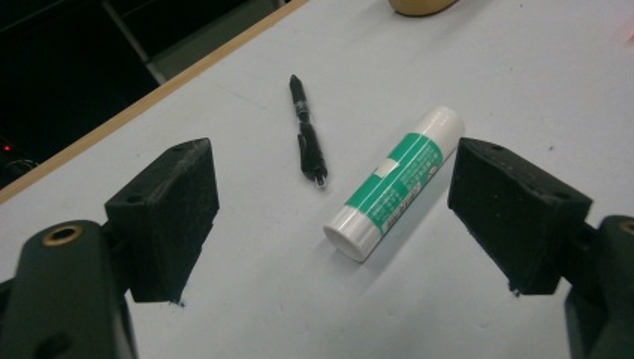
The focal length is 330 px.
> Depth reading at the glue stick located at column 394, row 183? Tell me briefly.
It's about 16.1 cm away.
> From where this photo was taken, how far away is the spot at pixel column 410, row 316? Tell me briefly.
13.9 cm from the camera.
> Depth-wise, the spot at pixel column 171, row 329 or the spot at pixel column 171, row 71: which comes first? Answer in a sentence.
The nearer one is the spot at pixel column 171, row 329.
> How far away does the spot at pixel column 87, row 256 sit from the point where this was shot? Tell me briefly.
The depth is 6.2 cm.
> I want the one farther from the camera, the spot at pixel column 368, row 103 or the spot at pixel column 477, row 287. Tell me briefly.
Looks like the spot at pixel column 368, row 103.
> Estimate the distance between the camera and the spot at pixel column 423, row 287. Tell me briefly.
Estimated at 14.6 cm.
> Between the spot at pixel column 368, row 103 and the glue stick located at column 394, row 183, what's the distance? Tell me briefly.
About 10.7 cm.
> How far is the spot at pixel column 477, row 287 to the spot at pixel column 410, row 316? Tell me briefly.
Estimated: 3.1 cm.
